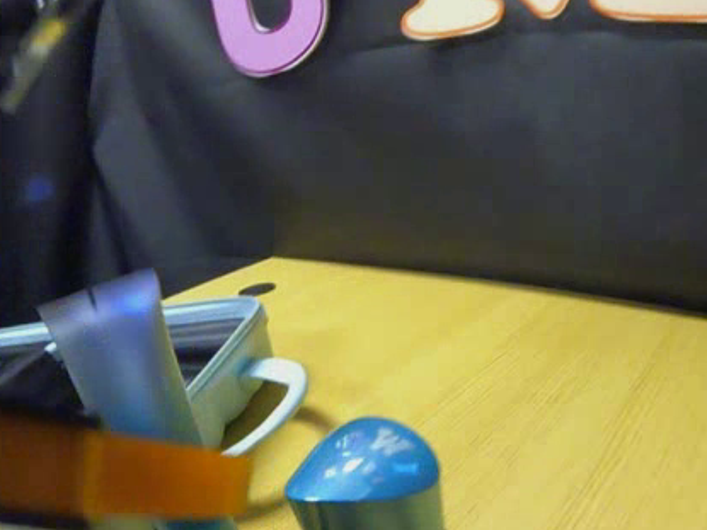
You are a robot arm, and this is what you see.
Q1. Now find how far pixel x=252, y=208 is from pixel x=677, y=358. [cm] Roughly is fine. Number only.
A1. 71

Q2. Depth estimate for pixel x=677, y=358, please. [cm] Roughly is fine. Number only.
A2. 42

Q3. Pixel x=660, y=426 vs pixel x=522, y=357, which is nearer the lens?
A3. pixel x=660, y=426

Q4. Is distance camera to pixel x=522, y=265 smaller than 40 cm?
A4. no

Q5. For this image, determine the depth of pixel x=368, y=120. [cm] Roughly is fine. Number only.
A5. 72

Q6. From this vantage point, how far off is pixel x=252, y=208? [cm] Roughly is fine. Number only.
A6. 93

